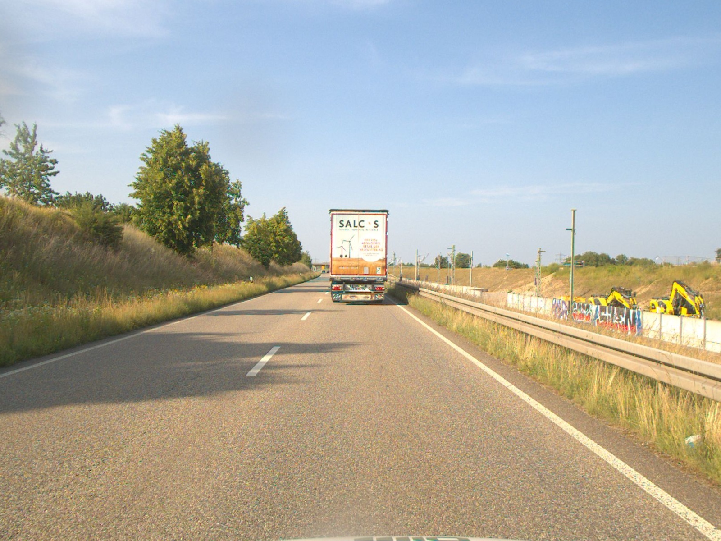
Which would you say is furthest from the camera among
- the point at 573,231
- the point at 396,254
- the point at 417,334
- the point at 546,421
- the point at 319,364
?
the point at 573,231

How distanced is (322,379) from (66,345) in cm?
623

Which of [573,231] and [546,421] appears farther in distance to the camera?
[573,231]

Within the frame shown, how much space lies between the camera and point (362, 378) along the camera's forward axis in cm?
1054

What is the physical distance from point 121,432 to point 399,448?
8.95 ft

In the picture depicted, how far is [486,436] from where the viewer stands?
6860 mm

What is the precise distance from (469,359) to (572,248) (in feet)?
149

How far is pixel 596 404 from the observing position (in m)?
8.06

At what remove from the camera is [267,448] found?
6.33 meters

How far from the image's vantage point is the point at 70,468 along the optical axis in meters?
5.75

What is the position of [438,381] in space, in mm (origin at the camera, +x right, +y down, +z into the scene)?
(1105, 1504, 10342)

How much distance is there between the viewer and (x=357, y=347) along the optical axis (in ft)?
48.3

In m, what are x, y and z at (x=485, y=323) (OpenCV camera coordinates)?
(2.82, 1.15, 16.37)

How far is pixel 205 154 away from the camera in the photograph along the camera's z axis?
4801 centimetres

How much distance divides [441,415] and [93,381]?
17.0ft

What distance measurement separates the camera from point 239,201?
61.8 m

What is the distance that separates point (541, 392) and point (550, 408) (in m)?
1.13

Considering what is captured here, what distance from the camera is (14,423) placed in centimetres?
739

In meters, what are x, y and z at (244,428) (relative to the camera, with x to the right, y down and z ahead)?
(-1.15, 1.48, 7.19)

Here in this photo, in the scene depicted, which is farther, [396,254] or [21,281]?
[396,254]

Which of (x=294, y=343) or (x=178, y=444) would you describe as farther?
(x=294, y=343)

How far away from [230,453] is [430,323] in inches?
618

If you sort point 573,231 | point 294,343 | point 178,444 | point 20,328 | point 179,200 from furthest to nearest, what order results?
1. point 573,231
2. point 179,200
3. point 294,343
4. point 20,328
5. point 178,444
